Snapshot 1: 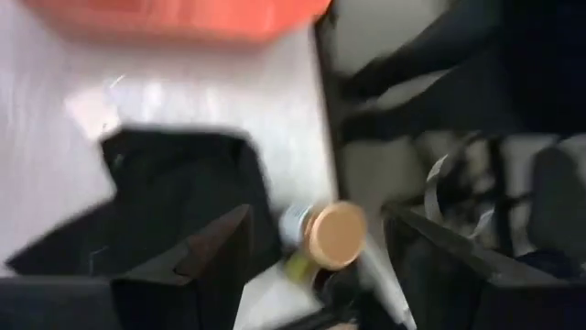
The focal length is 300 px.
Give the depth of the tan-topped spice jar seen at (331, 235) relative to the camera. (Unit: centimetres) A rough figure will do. 28
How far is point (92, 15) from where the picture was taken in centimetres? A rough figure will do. 28
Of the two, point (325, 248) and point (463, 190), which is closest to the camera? point (325, 248)
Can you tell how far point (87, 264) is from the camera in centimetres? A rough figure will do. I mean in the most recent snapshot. 28
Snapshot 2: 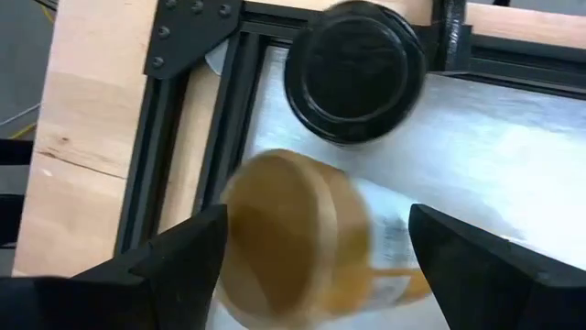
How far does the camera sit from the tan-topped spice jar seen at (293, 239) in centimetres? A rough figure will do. 10
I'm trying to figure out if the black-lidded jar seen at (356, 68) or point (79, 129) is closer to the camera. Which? black-lidded jar seen at (356, 68)
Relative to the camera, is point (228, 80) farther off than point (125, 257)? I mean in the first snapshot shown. Yes
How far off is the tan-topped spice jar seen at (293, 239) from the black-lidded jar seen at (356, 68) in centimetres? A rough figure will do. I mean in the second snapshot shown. 6
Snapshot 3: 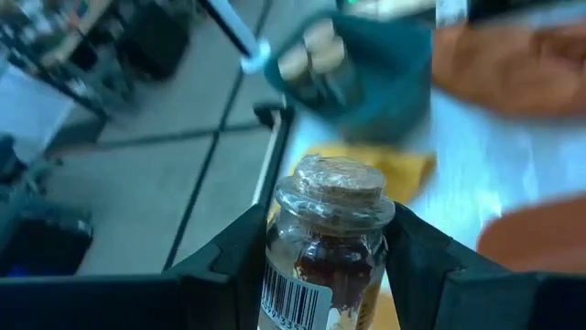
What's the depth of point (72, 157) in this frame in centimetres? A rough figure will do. 356
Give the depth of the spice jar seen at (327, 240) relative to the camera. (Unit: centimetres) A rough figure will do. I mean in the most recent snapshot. 9
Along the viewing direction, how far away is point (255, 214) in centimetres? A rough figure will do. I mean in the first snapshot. 33
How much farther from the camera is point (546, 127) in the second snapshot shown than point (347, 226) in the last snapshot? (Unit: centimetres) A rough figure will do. 9
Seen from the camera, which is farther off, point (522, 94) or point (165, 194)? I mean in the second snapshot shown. point (165, 194)
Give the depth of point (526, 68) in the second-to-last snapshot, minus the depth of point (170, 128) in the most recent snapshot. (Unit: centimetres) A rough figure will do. -259
